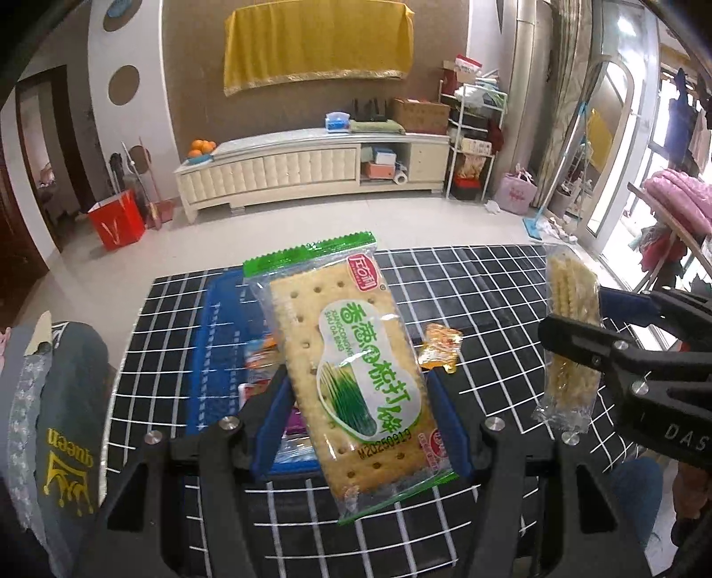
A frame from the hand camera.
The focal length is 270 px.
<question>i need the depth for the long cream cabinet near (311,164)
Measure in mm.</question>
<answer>1327</answer>
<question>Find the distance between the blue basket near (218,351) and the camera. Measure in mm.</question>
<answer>273</answer>
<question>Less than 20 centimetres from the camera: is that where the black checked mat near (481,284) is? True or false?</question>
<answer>False</answer>
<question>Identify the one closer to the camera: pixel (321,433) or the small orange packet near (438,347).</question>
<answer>pixel (321,433)</answer>
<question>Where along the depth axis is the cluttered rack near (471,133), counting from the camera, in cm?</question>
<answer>128.9</answer>
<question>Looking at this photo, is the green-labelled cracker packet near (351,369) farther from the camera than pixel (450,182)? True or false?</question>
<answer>False</answer>
